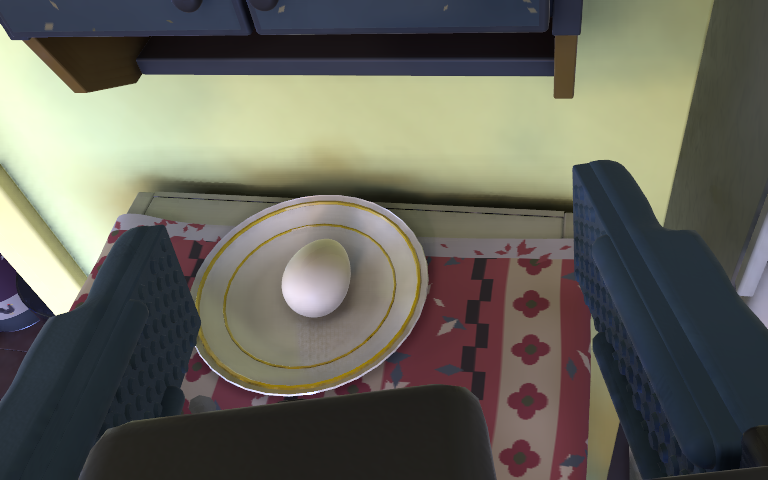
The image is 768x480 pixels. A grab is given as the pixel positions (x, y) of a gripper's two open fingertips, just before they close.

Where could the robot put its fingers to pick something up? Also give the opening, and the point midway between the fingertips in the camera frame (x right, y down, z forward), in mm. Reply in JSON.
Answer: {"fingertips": [[270, 307], [370, 271]], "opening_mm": 69, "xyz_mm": [-41, 32, 466]}

